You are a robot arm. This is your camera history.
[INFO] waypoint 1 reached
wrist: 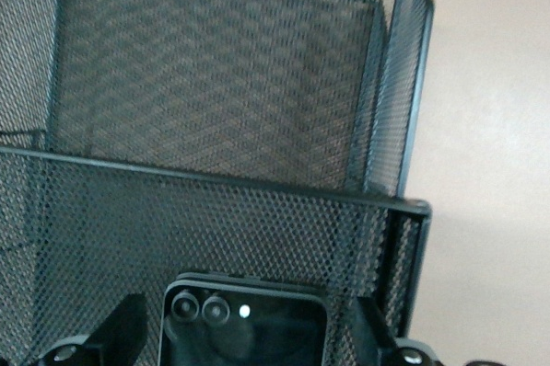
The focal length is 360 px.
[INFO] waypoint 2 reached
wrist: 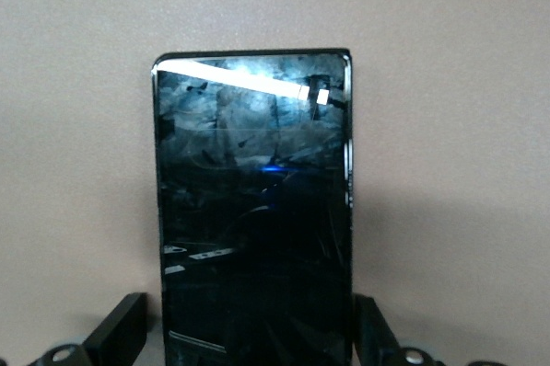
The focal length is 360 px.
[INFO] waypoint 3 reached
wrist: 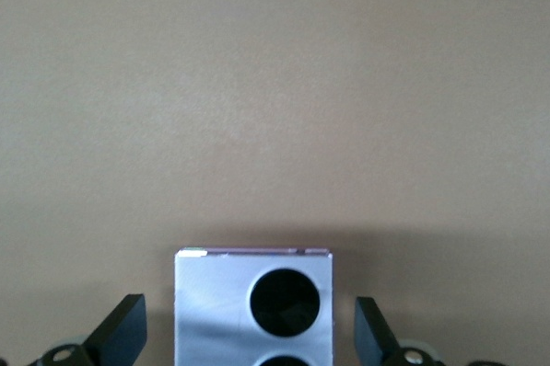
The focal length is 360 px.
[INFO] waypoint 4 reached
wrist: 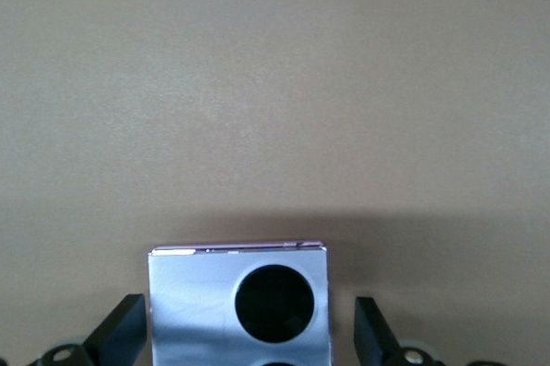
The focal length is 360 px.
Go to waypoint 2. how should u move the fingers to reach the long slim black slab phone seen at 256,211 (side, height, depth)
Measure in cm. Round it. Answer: right 0, then up 5, then back 3
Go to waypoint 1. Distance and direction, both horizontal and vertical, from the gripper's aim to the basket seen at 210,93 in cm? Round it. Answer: left 4, then up 11
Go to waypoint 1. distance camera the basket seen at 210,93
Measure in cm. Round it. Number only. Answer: 28
